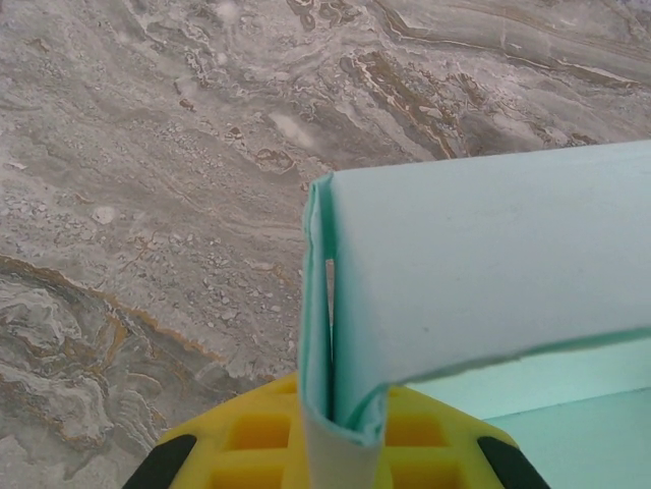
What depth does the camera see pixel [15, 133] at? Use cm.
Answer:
21.2
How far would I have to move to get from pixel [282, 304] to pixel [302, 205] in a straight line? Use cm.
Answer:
5.7
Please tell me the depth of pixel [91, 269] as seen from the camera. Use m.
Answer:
0.189
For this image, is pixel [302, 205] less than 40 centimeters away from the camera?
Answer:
yes
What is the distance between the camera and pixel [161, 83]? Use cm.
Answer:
24.2
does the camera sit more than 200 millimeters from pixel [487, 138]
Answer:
yes
